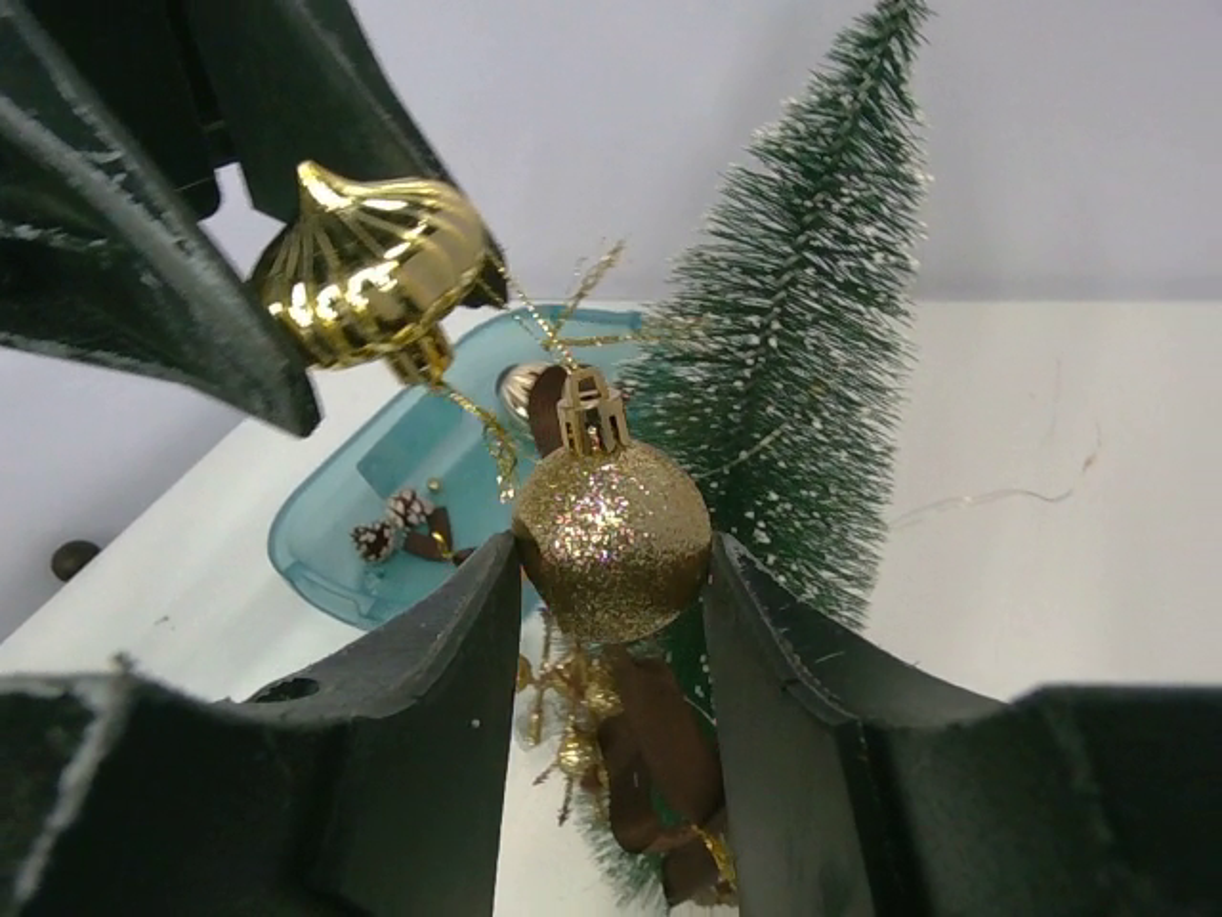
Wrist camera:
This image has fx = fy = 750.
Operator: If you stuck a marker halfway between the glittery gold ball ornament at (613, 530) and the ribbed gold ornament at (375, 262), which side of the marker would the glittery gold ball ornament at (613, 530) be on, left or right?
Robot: Right
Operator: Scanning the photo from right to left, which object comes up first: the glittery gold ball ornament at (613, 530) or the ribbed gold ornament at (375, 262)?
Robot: The glittery gold ball ornament
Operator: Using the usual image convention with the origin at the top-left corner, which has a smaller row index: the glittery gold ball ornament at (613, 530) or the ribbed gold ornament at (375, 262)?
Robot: The ribbed gold ornament
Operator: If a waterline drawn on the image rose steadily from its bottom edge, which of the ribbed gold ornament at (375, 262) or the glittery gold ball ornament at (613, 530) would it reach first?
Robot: The glittery gold ball ornament
